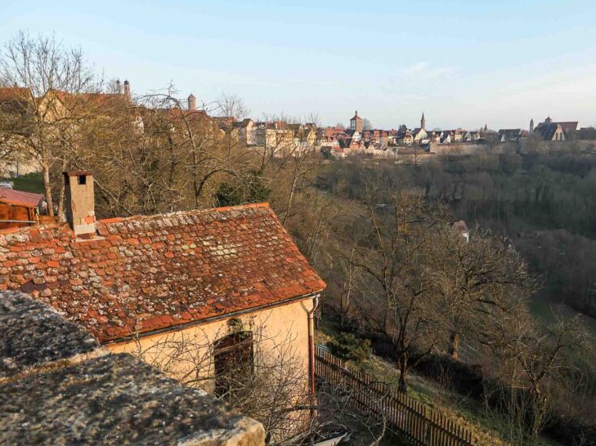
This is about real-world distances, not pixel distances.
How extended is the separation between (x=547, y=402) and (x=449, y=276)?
635 centimetres

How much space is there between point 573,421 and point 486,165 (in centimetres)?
6137

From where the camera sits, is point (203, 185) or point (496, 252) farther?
point (496, 252)

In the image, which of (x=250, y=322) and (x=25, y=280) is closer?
(x=25, y=280)

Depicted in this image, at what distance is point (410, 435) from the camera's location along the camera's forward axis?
37.0 feet

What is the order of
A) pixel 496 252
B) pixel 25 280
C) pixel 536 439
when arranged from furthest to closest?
pixel 496 252 → pixel 536 439 → pixel 25 280

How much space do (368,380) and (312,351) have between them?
3.88m

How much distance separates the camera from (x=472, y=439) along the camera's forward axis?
37.4 ft

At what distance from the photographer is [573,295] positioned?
33908 millimetres

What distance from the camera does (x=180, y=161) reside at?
17.4m

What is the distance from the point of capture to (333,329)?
20.6 metres

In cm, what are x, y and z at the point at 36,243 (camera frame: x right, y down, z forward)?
(-441, 35, 757)

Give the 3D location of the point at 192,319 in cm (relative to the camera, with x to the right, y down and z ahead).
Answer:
(-174, 160, 743)

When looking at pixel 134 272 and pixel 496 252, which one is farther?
pixel 496 252

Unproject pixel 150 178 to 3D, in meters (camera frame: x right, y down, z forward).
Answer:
(-5.52, -1.67, 16.82)

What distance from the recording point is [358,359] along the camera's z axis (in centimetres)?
1488

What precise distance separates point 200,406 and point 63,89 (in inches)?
760

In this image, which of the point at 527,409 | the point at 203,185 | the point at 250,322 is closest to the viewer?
the point at 250,322

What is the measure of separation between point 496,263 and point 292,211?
36.4 feet

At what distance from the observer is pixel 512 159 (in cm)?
7338

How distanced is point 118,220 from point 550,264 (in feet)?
129

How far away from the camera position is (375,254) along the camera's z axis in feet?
70.7

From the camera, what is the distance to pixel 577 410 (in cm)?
1501
